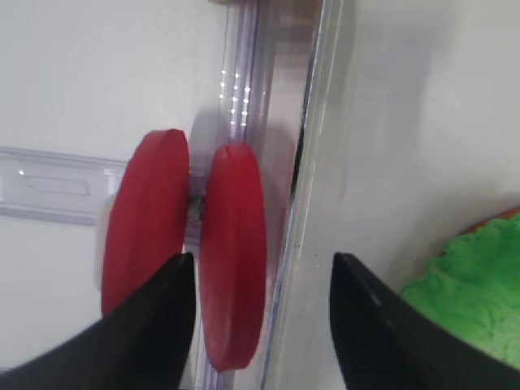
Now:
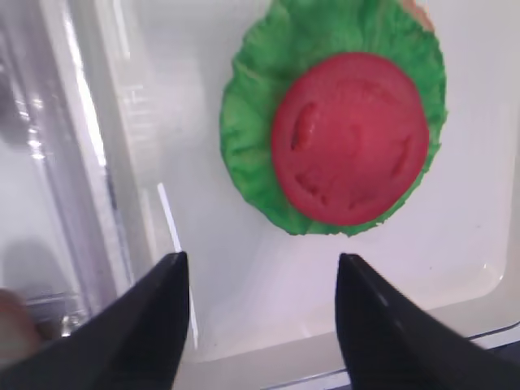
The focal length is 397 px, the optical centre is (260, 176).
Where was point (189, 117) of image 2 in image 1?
hidden
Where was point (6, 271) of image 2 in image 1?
hidden
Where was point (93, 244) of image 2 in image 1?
hidden
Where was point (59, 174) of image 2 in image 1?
hidden
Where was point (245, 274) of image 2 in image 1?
out of view
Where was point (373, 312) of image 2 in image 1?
on the gripper
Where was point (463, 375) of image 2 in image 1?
on the gripper
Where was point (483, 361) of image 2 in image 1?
on the gripper
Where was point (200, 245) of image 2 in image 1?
out of view
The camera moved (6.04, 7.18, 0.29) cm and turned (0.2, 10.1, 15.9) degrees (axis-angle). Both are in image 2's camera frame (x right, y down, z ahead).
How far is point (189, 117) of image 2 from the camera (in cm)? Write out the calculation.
Match in image 1: hidden, so can't triangulate
Estimated depth ~ 19.7 cm
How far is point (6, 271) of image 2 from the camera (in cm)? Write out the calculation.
Match in image 1: hidden, so can't triangulate
Estimated depth ~ 20.0 cm
